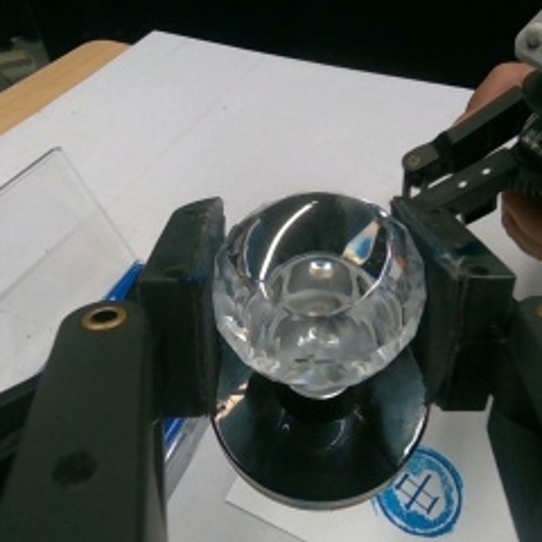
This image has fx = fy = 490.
> For a two-finger grasp, how wide is the faceted crystal knob?
about 4.0 centimetres
> quick check: the faceted crystal knob or the round stamp closer to cam?
the faceted crystal knob
